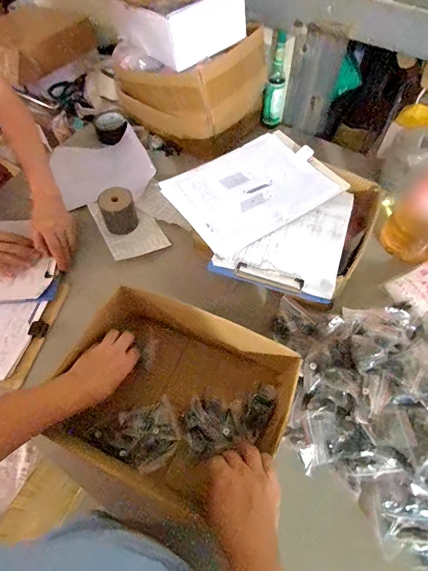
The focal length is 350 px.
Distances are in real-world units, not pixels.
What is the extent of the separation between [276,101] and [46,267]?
29.93 inches

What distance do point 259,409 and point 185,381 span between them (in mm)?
130

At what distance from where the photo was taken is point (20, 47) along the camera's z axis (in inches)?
45.24

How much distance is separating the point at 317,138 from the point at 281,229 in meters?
0.712

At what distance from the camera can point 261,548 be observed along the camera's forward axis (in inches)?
14.96

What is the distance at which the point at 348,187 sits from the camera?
0.735 m

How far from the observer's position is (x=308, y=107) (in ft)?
3.286

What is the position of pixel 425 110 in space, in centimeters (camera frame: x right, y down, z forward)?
(53.8, -44.6, 90.0)

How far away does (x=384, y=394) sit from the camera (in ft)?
1.756

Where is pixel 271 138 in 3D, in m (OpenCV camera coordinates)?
(0.131, -0.334, 0.807)

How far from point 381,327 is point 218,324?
0.885 ft

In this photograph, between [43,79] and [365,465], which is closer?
[365,465]

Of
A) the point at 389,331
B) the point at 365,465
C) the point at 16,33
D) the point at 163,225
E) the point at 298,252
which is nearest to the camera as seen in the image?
the point at 365,465

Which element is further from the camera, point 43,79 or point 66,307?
point 43,79

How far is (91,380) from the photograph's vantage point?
0.504m

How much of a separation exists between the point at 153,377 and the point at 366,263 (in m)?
0.538

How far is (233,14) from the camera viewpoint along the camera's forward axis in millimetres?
785

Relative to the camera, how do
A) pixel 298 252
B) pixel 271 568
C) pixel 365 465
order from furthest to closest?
pixel 298 252
pixel 365 465
pixel 271 568

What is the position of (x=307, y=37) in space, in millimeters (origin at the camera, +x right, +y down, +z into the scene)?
(229, -606, 867)

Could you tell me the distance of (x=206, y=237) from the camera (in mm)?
651

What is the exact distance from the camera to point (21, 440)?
0.429m

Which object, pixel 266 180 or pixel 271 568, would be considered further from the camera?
pixel 266 180

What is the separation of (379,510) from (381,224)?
0.562 meters
